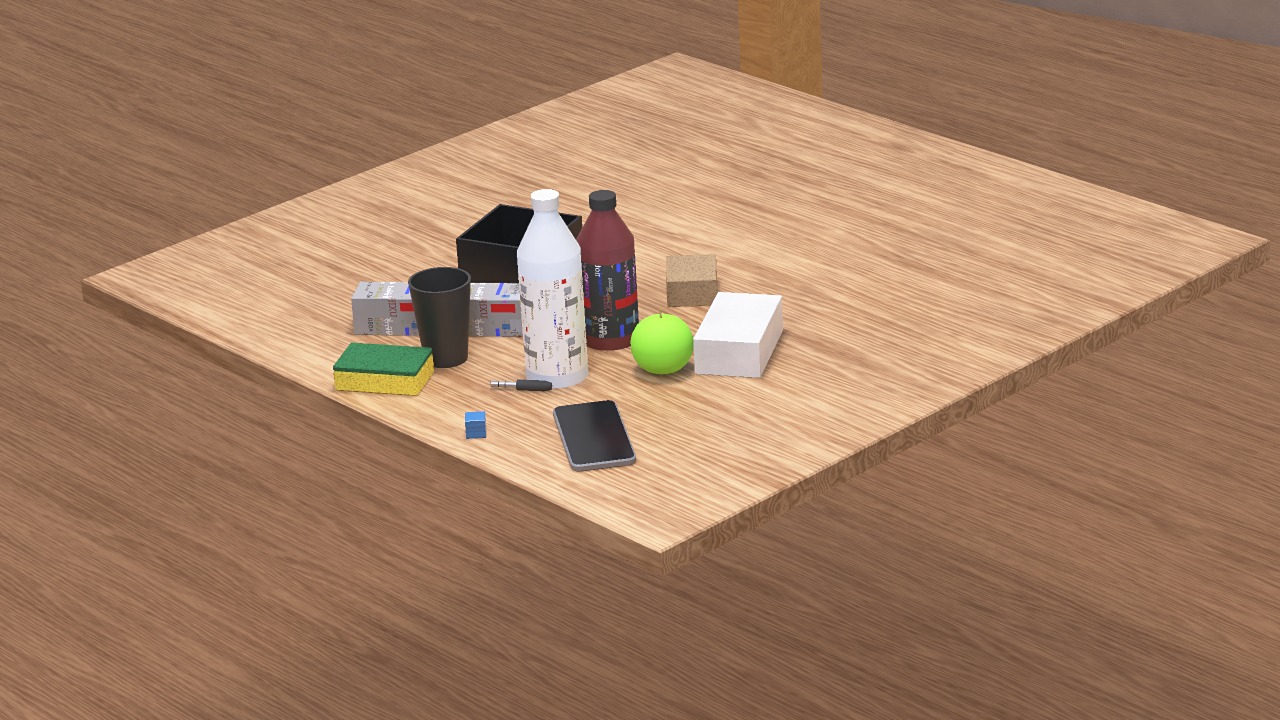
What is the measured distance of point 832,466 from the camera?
129.87 inches

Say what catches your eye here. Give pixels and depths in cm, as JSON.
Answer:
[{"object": "cube", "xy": [475, 424], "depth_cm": 338.2}, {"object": "bottle", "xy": [608, 275], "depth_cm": 352.6}]

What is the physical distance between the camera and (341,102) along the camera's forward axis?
6809 millimetres

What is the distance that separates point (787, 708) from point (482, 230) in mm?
1097

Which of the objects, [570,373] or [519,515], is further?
[519,515]

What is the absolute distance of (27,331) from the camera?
5.840 meters

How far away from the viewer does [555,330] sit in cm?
345.8

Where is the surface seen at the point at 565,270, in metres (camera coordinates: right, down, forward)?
(-0.080, -0.096, 3.432)

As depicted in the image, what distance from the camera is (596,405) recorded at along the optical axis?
342.7cm

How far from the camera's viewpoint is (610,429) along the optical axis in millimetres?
3374

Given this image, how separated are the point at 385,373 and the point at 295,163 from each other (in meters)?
3.085

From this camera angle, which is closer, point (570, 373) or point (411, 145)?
point (570, 373)

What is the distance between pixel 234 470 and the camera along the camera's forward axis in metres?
5.302

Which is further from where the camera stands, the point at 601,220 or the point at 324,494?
the point at 324,494

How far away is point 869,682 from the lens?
4604 millimetres

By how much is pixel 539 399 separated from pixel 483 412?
3.57 inches

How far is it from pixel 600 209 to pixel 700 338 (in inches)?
7.14

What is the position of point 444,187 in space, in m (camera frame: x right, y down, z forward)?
(-0.245, -0.217, 4.017)
